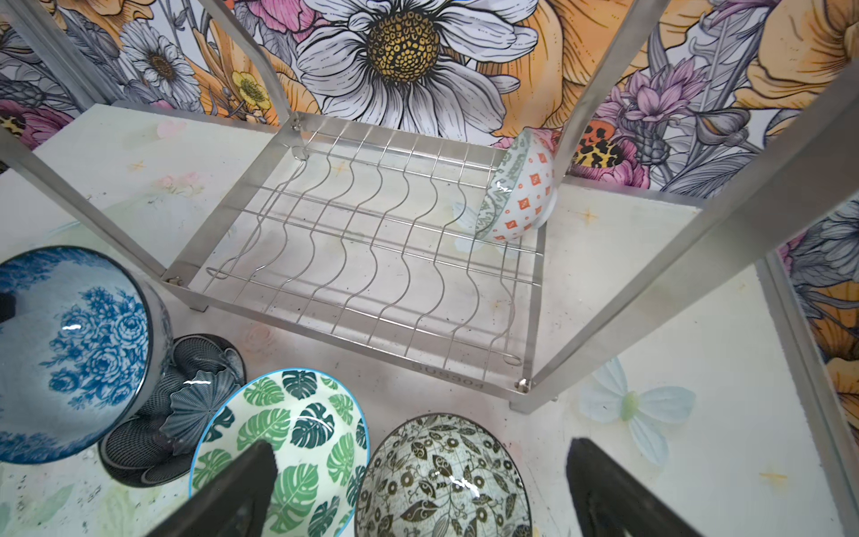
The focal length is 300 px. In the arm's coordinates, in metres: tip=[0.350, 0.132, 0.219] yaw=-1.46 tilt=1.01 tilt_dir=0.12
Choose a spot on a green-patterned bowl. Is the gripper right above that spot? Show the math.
Green-patterned bowl: pixel (296, 409)
Going straight down, the gripper lands at: (423, 470)
Offset right in the image ≈ -0.112 m
Offset up in the image ≈ 0.046 m
Image right, in the arm's axes = (cos(yaw), sin(yaw)) = (cos(-1.46), sin(-1.46)) = (0.111, -0.994)
Image up, in the arm's axes = (-sin(yaw), cos(yaw)) = (0.994, 0.111)
Move = offset right × image right + offset up × image up = -0.112 × (0.111, -0.994) + 0.046 × (0.994, 0.111) = (0.033, 0.116) m
Goal = tip + move = (0.350, 0.132) + (0.033, 0.116) = (0.383, 0.248) m
Length of the move = √(0.033² + 0.116²) = 0.121 m
Lined up (within 0.02 m)? 0.121 ≥ 0.02, so no
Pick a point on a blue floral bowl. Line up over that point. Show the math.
Blue floral bowl: pixel (85, 321)
Going straight down, the gripper lands at: (423, 470)
Offset right in the image ≈ -0.241 m
Offset up in the image ≈ 0.088 m
Image right, in the arm's axes = (cos(yaw), sin(yaw)) = (cos(-1.46), sin(-1.46)) = (0.111, -0.994)
Image up, in the arm's axes = (-sin(yaw), cos(yaw)) = (0.994, 0.111)
Move = offset right × image right + offset up × image up = -0.241 × (0.111, -0.994) + 0.088 × (0.994, 0.111) = (0.061, 0.249) m
Goal = tip + move = (0.350, 0.132) + (0.061, 0.249) = (0.411, 0.381) m
Length of the move = √(0.061² + 0.249²) = 0.256 m
Lined up already (within 0.02 m)? 0.256 ≥ 0.02, so no
